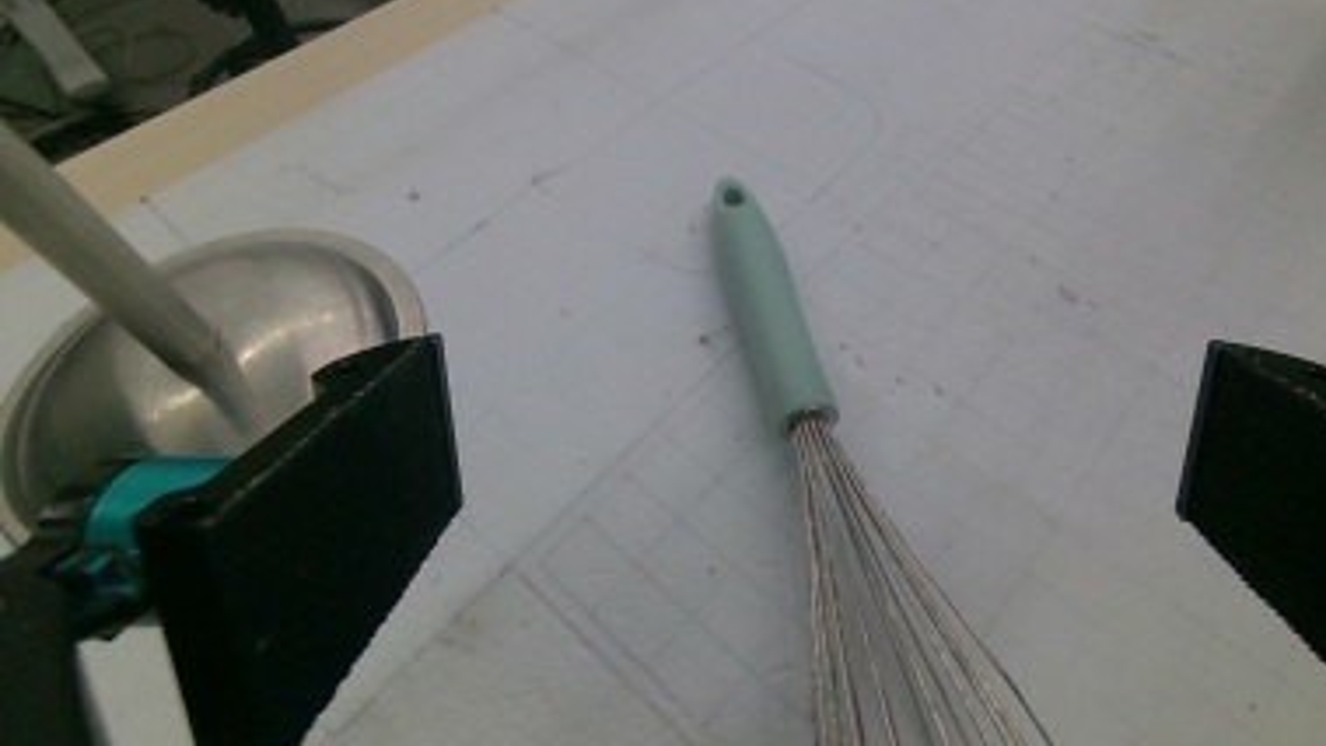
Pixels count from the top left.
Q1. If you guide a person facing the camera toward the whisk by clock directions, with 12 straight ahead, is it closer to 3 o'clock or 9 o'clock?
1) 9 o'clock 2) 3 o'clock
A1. 1

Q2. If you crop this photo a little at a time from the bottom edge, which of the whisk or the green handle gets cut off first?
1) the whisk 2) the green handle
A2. 1

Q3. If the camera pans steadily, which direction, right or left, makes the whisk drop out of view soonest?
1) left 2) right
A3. 1

